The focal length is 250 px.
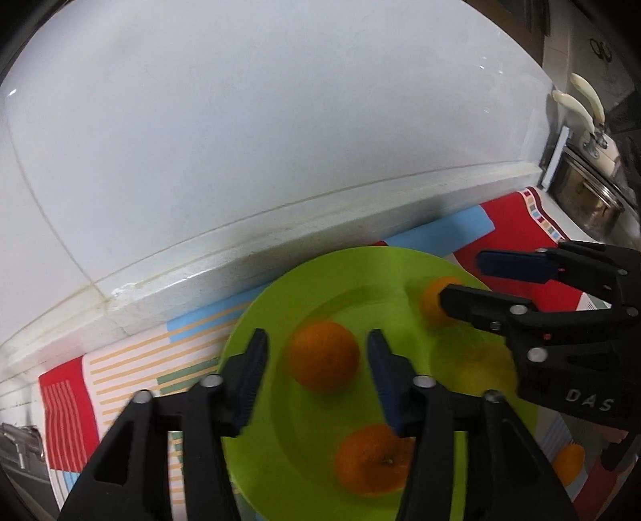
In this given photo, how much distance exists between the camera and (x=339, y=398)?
5.28 inches

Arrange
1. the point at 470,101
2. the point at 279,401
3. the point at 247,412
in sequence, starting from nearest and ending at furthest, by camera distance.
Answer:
the point at 247,412
the point at 279,401
the point at 470,101

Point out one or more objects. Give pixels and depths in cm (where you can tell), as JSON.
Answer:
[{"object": "orange", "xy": [323, 357]}, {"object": "green plate", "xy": [405, 265], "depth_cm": 18.6}]

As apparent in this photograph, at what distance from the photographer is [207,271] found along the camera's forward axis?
0.157 meters

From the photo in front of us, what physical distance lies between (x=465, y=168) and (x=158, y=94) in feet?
0.959

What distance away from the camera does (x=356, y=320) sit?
16.8 cm

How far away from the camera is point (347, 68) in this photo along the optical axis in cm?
10.9

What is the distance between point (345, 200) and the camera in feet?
0.610

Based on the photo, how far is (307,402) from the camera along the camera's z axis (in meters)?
0.132

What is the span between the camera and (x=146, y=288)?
0.473 ft

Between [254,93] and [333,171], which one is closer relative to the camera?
[254,93]

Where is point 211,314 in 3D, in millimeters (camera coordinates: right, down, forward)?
(-78, 31, 167)

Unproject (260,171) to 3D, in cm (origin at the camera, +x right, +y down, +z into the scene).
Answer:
(-3.5, -6.2, 14.0)

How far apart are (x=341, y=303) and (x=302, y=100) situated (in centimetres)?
13.6

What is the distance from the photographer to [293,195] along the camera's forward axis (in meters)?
0.164

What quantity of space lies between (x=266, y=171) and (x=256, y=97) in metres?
0.049

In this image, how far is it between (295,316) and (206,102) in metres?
0.141

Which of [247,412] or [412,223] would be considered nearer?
[247,412]
